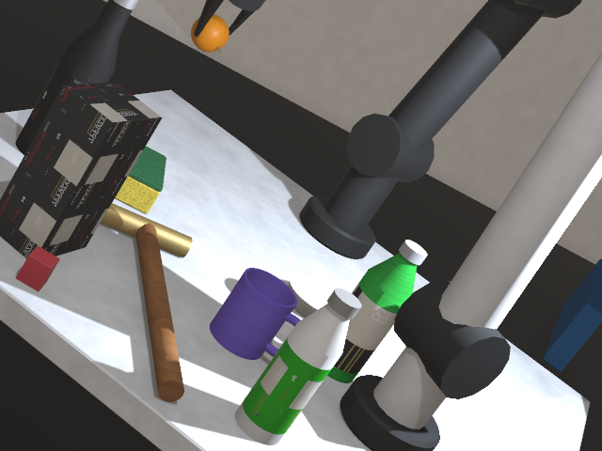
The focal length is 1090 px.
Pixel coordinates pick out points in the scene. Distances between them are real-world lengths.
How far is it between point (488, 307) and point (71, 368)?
42.0 centimetres

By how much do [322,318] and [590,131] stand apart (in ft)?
1.022

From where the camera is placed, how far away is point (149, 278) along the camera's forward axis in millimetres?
1167

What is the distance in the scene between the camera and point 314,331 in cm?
101.8

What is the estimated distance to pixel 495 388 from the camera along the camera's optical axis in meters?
1.511

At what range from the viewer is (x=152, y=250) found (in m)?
1.216

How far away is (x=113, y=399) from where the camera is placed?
1014 mm

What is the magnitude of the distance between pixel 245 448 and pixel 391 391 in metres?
0.209

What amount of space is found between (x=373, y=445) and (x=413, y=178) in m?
0.559

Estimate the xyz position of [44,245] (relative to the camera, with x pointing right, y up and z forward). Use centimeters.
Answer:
(-25.7, -2.0, 109.5)

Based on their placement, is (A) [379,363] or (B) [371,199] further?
(B) [371,199]

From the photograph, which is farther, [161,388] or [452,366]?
[452,366]

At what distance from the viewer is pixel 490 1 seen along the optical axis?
4.892ft

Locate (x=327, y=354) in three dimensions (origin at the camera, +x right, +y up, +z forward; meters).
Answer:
(0.025, -0.121, 1.019)

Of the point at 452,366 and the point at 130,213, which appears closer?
the point at 452,366

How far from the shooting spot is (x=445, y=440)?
1.287 metres

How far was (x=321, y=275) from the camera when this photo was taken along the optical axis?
59.11 inches
